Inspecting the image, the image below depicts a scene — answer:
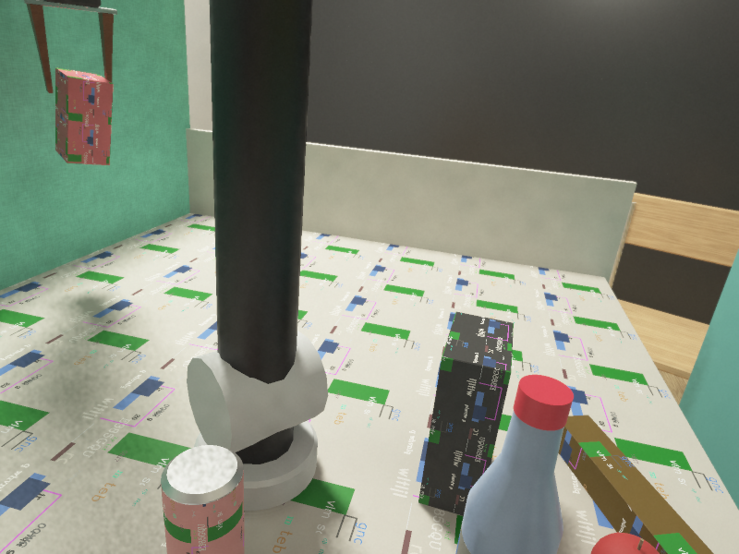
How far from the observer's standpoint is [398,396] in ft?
2.16

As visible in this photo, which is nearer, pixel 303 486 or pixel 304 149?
pixel 304 149

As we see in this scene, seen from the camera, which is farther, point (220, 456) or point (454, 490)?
point (454, 490)

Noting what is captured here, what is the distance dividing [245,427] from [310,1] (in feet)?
1.12

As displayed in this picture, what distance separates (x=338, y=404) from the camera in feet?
2.07

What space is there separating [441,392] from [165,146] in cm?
104.0

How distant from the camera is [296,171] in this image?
0.39m

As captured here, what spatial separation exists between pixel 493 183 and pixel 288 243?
84.7 cm

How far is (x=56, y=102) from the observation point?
77.8 centimetres

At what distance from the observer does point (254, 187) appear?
1.230 ft

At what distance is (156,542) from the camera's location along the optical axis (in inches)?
16.93

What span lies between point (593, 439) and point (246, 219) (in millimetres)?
442

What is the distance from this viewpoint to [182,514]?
0.32 meters

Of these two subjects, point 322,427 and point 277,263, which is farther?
point 322,427

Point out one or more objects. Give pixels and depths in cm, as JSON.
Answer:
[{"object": "bottle", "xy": [521, 478], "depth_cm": 29.0}, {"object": "box", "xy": [466, 409], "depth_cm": 44.3}]

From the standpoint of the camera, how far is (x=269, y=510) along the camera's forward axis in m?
0.47

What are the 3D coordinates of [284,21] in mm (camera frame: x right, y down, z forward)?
(-58, -173, 338)

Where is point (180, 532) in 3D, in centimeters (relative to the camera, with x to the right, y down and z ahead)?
(-12.2, 16.5, 32.3)
